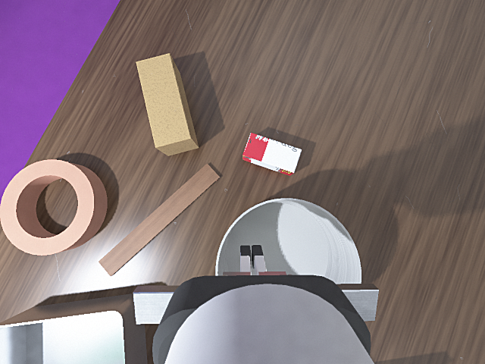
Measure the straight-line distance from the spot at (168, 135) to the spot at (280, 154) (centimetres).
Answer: 13.5
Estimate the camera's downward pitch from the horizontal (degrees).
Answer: 83
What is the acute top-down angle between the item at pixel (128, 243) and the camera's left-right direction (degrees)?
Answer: 43
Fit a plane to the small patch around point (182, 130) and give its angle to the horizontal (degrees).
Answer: 0
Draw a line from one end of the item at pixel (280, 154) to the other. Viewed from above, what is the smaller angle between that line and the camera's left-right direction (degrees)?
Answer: 19
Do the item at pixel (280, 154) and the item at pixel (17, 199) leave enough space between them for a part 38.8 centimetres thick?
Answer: No.
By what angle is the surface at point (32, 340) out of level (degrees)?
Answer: 0
